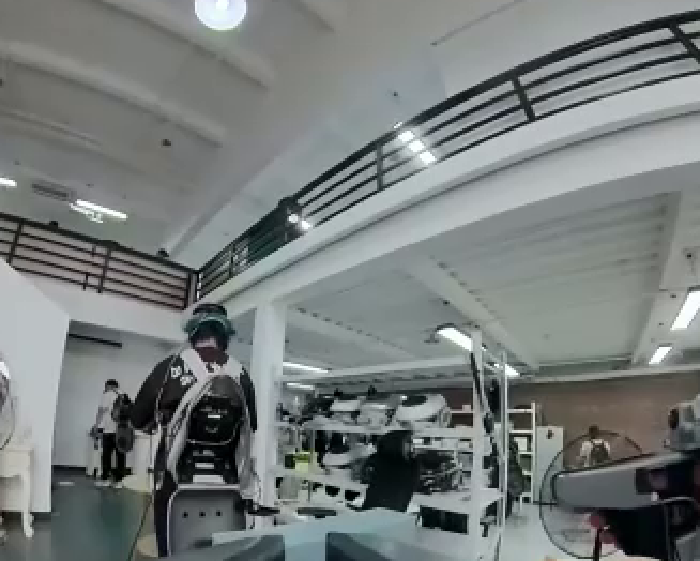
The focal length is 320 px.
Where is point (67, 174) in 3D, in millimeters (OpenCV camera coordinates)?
(-4433, -2041, 4224)

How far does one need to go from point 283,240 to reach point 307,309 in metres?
0.788

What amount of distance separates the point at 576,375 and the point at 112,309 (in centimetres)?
706.2

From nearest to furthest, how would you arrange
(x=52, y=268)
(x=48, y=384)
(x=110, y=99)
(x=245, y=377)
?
(x=245, y=377), (x=48, y=384), (x=52, y=268), (x=110, y=99)

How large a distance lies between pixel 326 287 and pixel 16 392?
8.770ft

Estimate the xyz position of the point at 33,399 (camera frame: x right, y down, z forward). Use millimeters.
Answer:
(-2489, 775, 1710)

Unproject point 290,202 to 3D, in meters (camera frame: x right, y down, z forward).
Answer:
(-0.604, -0.824, 3.398)

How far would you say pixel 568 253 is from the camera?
2409 mm

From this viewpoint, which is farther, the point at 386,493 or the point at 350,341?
the point at 350,341

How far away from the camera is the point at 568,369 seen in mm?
5025

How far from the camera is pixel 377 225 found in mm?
2316

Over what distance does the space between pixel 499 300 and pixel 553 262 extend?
2.604 feet

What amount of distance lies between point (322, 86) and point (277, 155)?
956mm

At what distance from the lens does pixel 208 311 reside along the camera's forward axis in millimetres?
1346

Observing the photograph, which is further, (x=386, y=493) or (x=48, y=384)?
(x=48, y=384)

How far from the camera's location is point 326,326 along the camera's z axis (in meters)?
3.769

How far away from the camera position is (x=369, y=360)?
5.004 meters

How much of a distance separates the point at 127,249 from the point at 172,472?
12.405 ft

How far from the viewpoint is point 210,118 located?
13.993 ft

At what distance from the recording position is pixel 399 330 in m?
4.142

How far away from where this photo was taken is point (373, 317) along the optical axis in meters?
3.761

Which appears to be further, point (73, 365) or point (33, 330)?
point (73, 365)

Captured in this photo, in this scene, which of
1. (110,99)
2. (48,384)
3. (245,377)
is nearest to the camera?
(245,377)
